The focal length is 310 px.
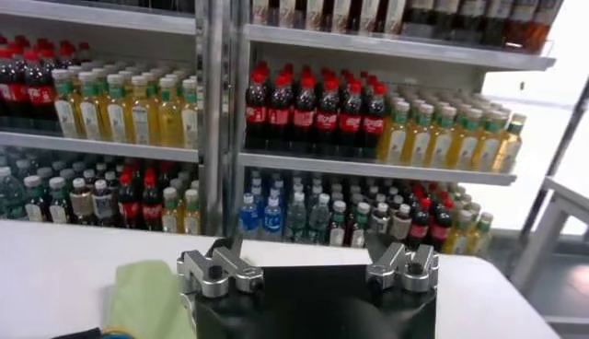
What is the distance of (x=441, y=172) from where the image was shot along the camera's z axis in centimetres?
93.7

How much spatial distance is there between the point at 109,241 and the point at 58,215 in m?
0.816

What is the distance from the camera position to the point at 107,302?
30.5 cm

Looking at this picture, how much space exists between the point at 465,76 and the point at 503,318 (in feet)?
3.653

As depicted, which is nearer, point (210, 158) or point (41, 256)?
point (41, 256)

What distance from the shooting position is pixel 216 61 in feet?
2.407

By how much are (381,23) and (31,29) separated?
1.239 meters

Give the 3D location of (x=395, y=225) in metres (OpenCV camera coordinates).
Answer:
(0.321, 0.172, 1.007)

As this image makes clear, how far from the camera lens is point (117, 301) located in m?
0.296

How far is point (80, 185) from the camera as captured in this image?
959mm

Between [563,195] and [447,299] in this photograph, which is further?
[563,195]

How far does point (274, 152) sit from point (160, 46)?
63.1cm

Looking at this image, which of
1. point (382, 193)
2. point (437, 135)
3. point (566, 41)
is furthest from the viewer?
point (566, 41)

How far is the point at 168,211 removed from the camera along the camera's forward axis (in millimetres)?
994

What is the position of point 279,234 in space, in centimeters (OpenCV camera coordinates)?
(-6.4, 20.7, 103.5)

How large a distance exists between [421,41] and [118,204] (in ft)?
3.439

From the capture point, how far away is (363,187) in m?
1.149

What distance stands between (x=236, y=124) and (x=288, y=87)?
0.647 ft

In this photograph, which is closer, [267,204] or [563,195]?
[563,195]

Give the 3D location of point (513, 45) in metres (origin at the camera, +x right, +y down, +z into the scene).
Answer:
(0.629, -0.372, 0.884)

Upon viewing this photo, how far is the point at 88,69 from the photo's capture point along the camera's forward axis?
92.9 centimetres

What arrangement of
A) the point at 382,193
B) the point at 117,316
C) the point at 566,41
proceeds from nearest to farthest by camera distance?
1. the point at 117,316
2. the point at 382,193
3. the point at 566,41

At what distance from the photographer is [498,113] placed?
919 millimetres
